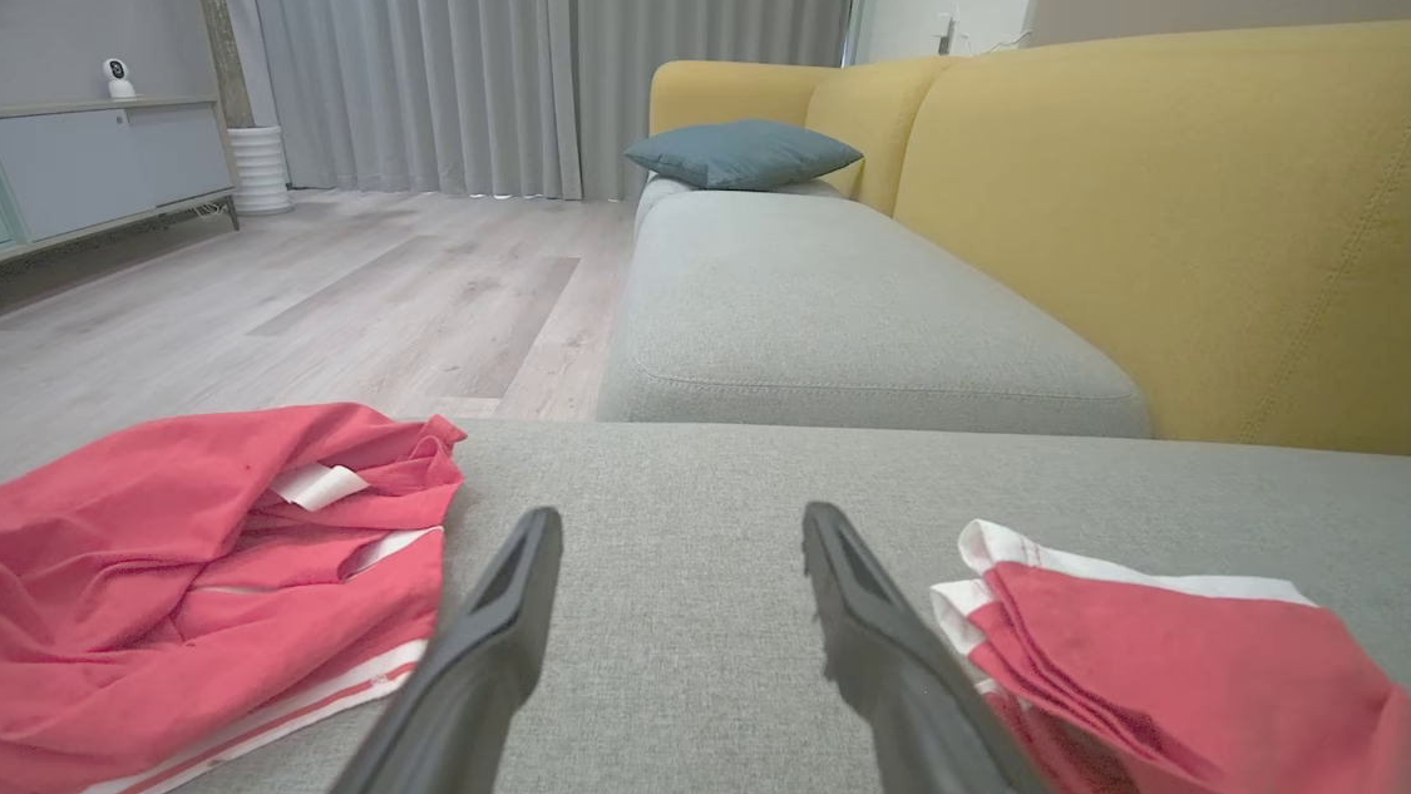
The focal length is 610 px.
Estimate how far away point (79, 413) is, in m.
1.150
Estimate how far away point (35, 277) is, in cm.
189.2
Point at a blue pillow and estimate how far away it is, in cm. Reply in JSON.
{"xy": [743, 152], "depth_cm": 153.9}
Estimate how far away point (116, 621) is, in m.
0.223
